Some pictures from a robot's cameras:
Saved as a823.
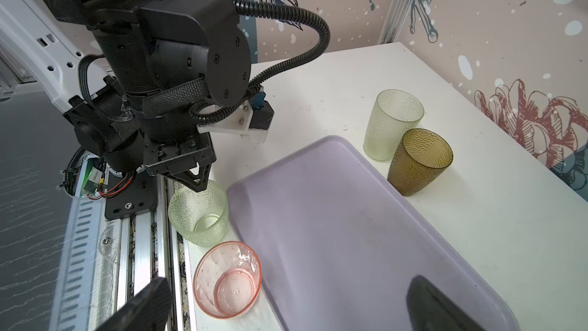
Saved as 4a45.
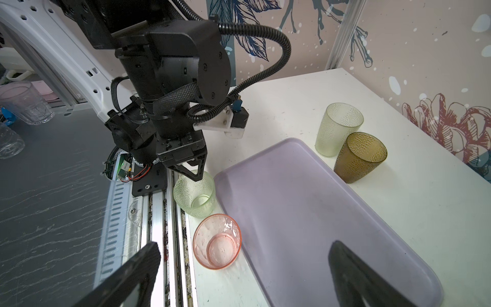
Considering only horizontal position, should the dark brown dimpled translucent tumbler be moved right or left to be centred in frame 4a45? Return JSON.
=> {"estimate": "left"}
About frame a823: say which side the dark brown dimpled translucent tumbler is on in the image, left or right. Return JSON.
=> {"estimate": "right"}
